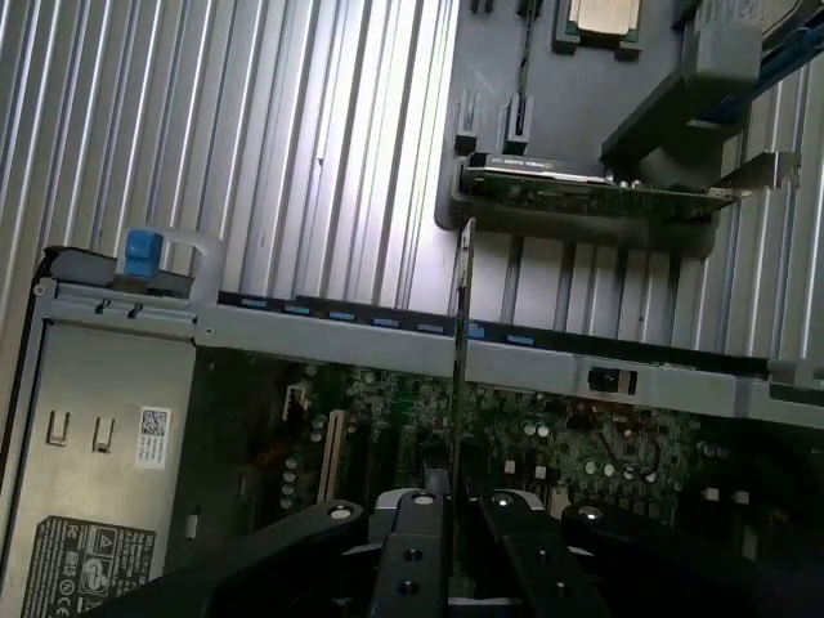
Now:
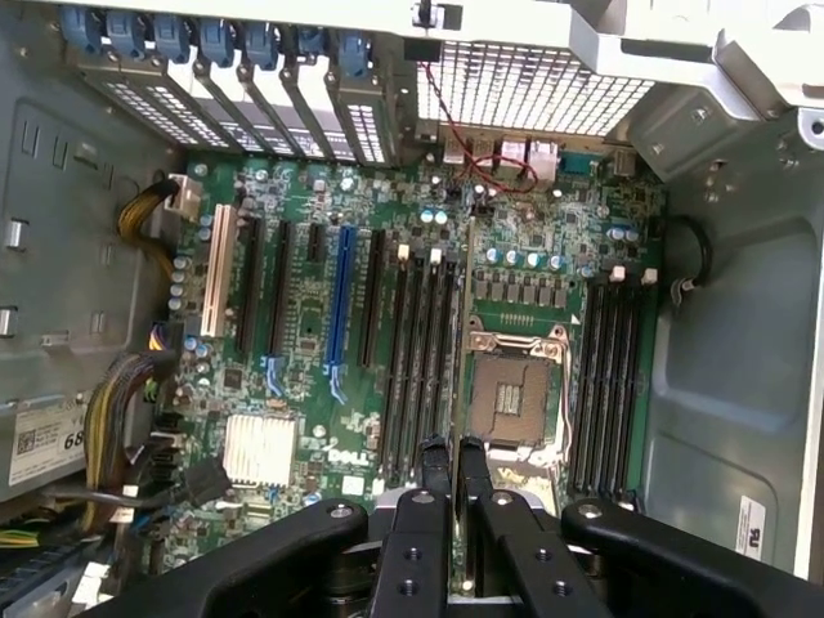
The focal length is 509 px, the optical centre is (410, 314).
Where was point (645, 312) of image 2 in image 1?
[733, 530]
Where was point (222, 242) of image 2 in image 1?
[334, 448]
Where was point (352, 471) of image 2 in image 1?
out of view
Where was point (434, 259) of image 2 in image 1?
[540, 474]
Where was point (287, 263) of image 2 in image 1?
[394, 464]
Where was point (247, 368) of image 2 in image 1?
hidden
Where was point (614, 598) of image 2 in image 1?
on the gripper
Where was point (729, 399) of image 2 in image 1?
out of view
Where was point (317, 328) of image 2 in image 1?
hidden
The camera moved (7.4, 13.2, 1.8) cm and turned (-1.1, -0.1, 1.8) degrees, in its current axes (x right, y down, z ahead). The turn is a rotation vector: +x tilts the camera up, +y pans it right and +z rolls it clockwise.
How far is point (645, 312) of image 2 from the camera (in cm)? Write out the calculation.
In image 1: (733, 530)
Lens distortion: small
Without the rotation = (733, 530) rotated by (1.1, 0.1, -1.8) degrees = (738, 509)
Disparity in y = 509 - 312 = 197 px
Pixels from centre = 509 - 314 = 195 px
Depth = (focal length · move down - pixels from centre · move ahead) / disparity = (509 · 13.2 - 195 · 1.8) / 197 = (6718.8 - 351) / 197 = 6367.8 / 197 = 32.3 cm
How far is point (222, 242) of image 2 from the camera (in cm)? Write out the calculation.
In image 1: (334, 448)
Lens distortion: small
Without the rotation = (334, 448) rotated by (1.1, 0.1, -1.8) degrees = (339, 440)
Disparity in y = 440 - 242 = 198 px
Pixels from centre = 440 - 314 = 126 px
Depth = (focal length · move down - pixels from centre · move ahead) / disparity = (509 · 13.2 - 126 · 1.8) / 198 = (6718.8 - 226.8) / 198 = 6492 / 198 = 32.8 cm
